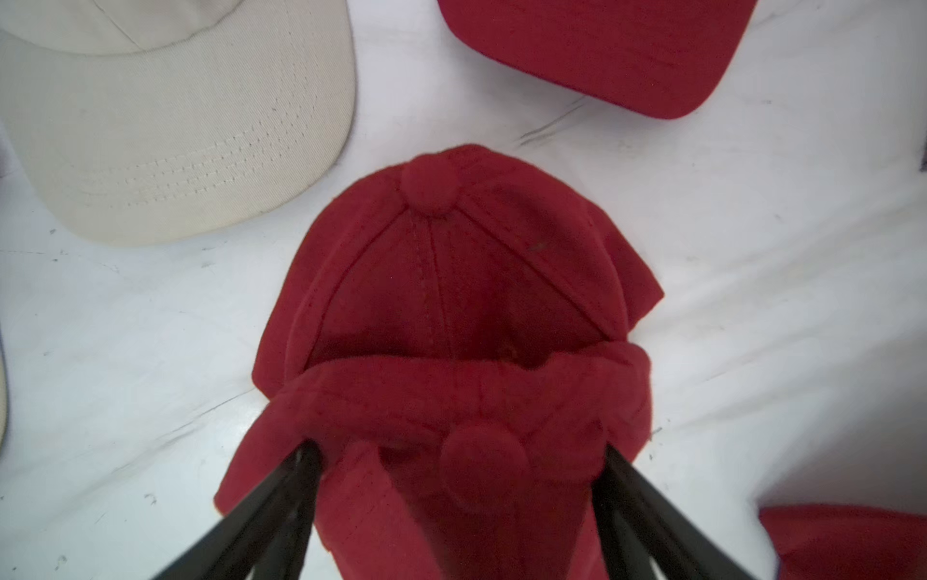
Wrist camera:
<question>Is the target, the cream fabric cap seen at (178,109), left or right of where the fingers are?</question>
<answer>Left.</answer>
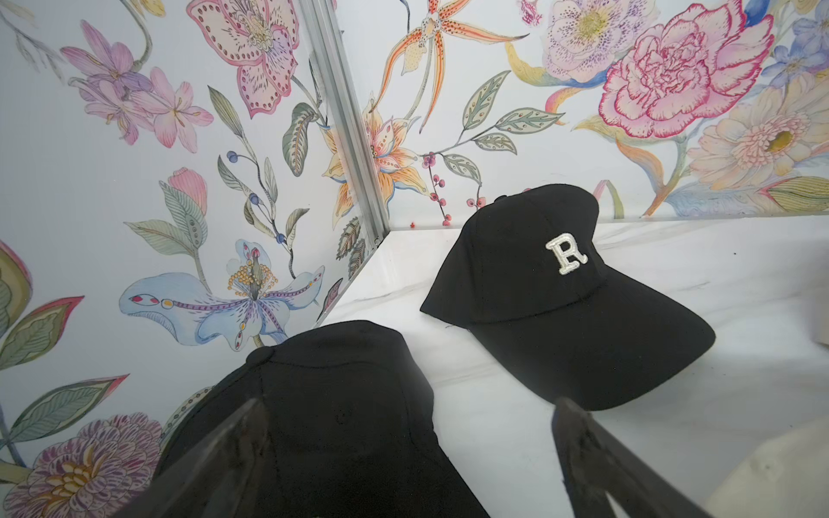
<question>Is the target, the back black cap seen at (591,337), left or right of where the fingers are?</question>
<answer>Right.</answer>
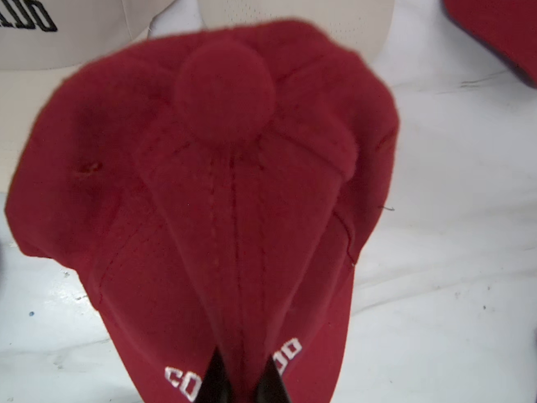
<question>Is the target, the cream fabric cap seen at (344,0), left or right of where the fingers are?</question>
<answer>Right.</answer>
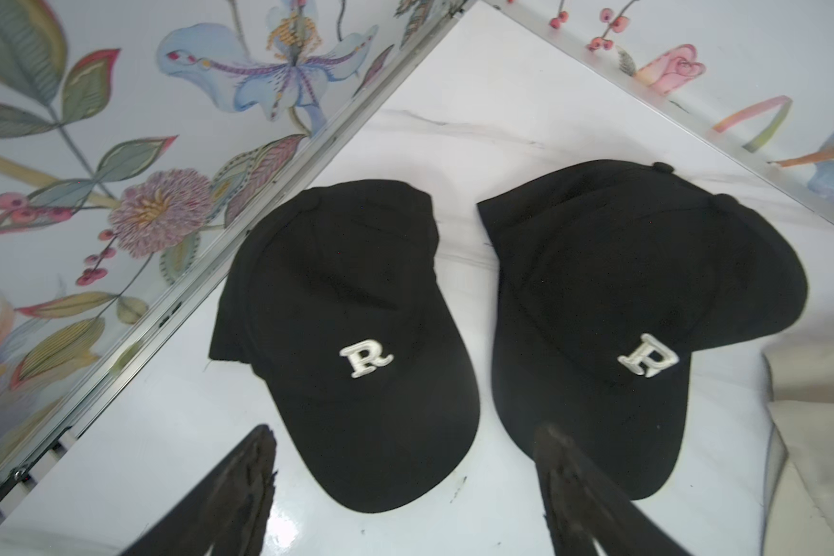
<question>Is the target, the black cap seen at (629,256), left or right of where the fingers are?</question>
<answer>Right.</answer>
